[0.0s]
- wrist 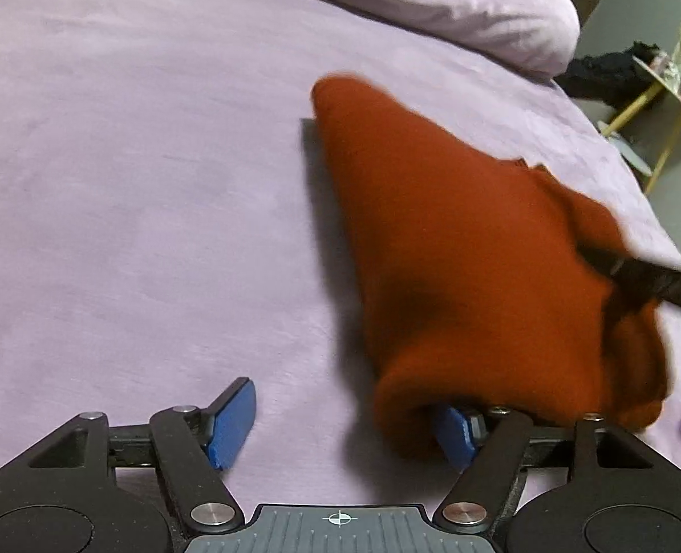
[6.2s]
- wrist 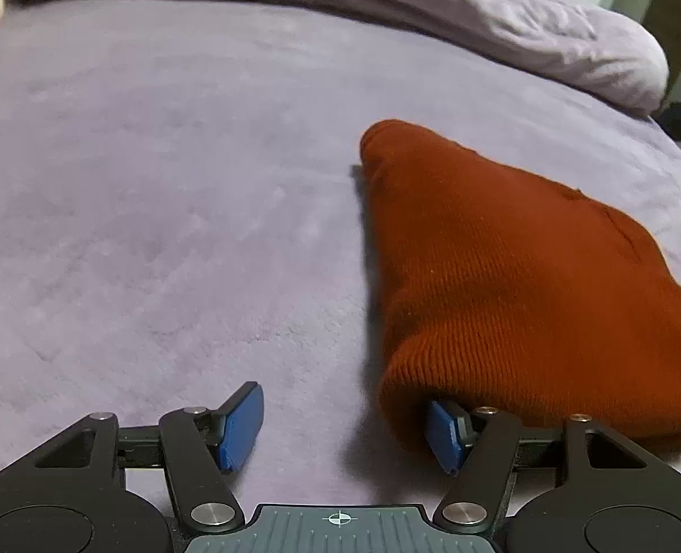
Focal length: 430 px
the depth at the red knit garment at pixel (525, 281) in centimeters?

17.1 cm

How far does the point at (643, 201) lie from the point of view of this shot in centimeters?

42.3 cm

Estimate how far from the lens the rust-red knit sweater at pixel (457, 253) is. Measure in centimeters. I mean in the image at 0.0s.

14.5 cm

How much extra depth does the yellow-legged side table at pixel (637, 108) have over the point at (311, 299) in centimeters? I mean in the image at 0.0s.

129.5 cm

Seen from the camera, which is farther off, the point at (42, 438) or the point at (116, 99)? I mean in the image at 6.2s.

The point at (116, 99)

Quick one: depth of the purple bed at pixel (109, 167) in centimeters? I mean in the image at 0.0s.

21.4 cm

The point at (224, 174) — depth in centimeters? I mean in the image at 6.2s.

29.5 cm

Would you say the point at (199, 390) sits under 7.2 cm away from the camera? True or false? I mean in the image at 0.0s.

False

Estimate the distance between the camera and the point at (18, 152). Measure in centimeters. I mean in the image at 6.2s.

27.4 cm

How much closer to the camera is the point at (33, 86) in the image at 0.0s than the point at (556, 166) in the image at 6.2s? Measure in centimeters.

18.2 cm

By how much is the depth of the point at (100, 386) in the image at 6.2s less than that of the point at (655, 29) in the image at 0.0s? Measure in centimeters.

149.3 cm

